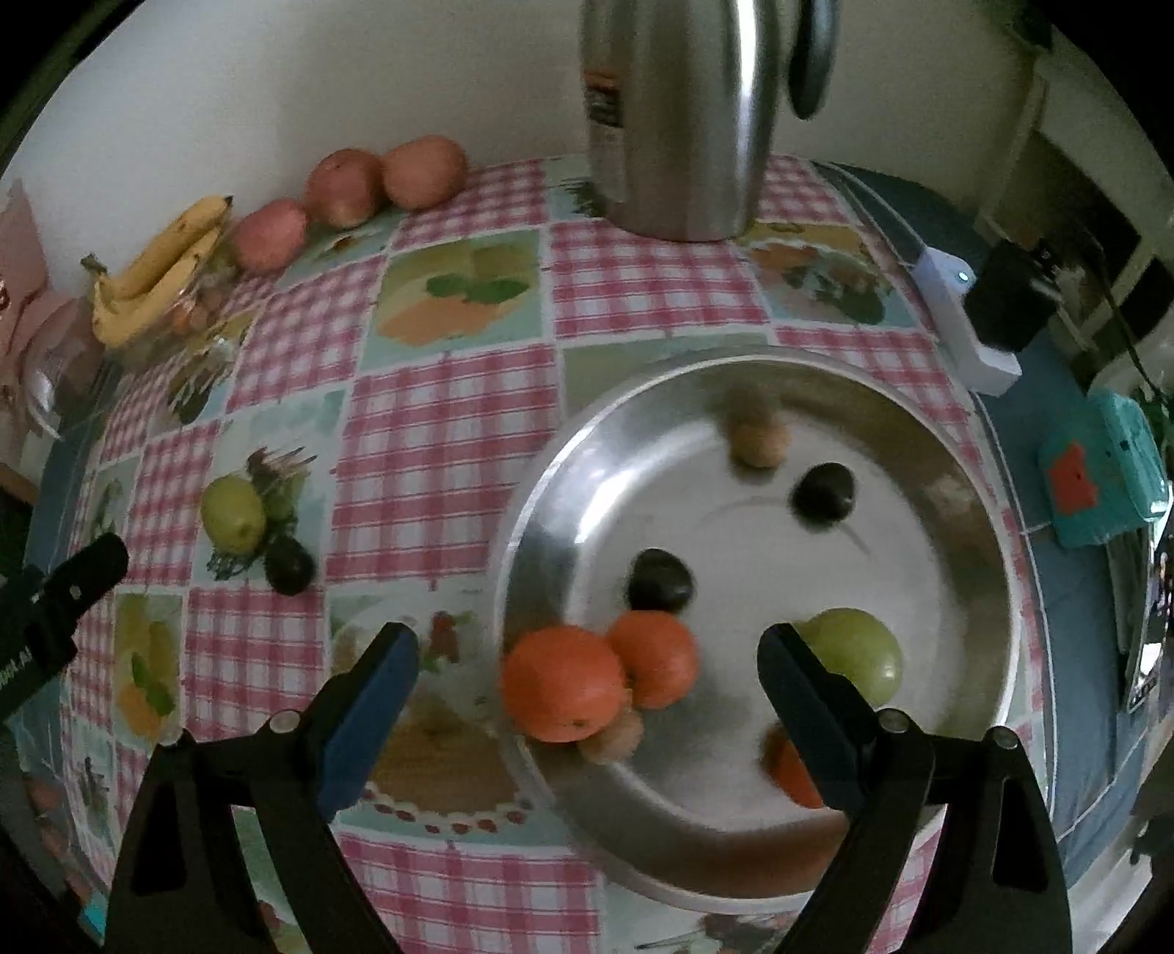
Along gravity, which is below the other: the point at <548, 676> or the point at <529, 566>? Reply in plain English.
The point at <529, 566> is lower.
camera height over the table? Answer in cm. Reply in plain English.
The camera is at 18.2 cm.
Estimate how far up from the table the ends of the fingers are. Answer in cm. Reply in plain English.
The tips are 4.9 cm up.
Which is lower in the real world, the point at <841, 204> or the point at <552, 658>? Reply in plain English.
It's the point at <841, 204>.
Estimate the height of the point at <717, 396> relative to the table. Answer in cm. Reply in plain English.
Its height is 1.8 cm.
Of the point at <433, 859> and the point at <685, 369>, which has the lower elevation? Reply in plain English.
It's the point at <433, 859>.
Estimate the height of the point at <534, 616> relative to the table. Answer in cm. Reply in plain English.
It's 1.7 cm up.
